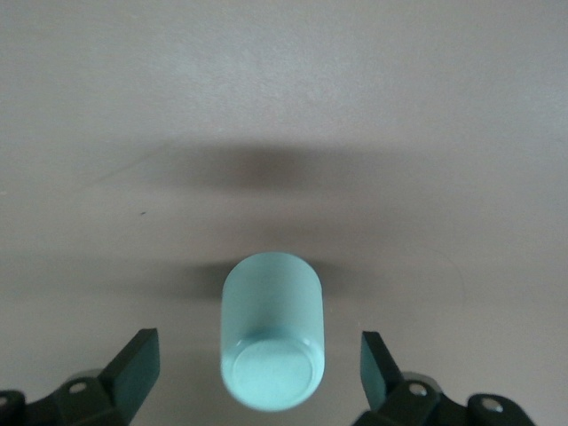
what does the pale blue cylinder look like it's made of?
It looks like it's made of plastic.
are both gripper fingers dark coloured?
Yes, both fingers are dark.
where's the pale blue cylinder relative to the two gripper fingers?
Between them
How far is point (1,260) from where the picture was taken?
24.1 centimetres
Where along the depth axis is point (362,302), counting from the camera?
26.4 centimetres
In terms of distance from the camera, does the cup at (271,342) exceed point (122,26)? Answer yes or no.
no
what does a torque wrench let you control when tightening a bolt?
It lets you control how much torque is applied to the bolt.
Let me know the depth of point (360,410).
29.2 centimetres
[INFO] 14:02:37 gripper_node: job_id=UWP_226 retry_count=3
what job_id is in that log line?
The job_id is UWP_226.
